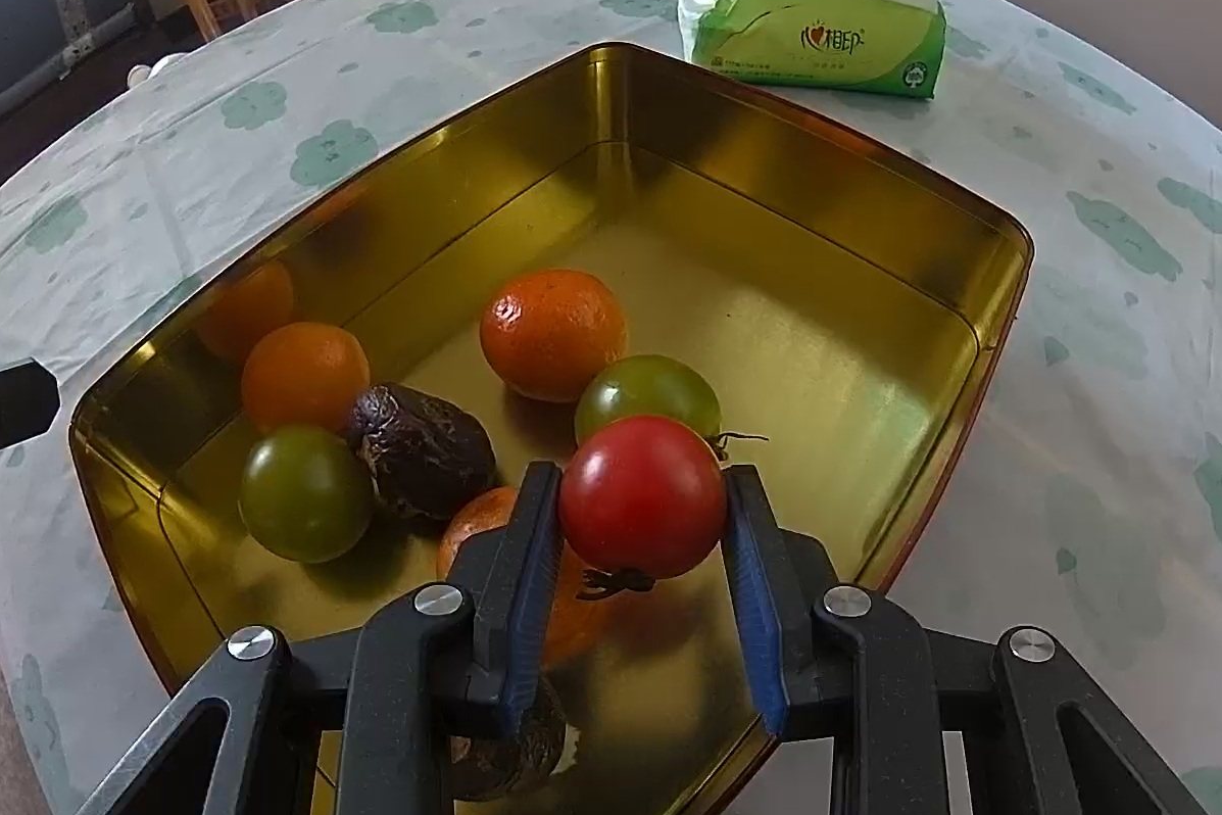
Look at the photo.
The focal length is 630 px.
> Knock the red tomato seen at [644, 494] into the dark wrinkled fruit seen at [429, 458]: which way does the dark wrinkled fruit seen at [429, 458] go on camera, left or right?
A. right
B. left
B. left
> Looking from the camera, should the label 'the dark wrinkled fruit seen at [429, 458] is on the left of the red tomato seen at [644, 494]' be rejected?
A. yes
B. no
B. no
